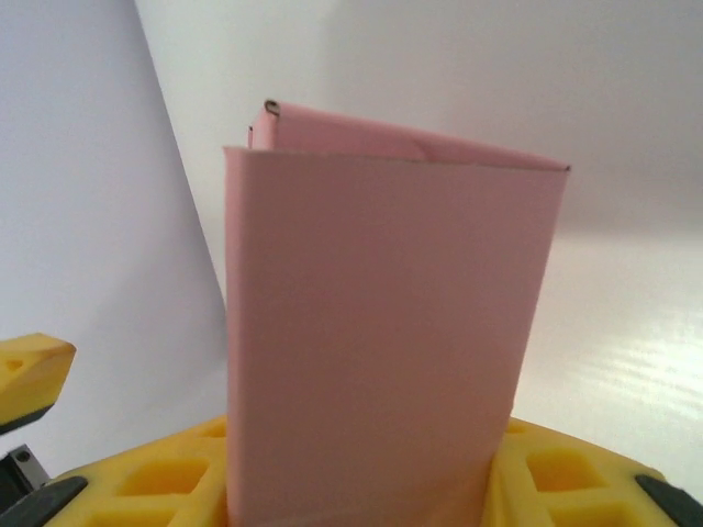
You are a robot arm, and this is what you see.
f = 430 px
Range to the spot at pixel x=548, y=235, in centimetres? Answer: 6.2 cm
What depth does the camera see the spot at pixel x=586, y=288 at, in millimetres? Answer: 144 mm
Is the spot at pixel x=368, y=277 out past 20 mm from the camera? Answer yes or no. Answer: yes
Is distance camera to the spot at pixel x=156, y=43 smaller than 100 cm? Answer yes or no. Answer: yes
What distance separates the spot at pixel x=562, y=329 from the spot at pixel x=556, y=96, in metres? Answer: 0.081 m
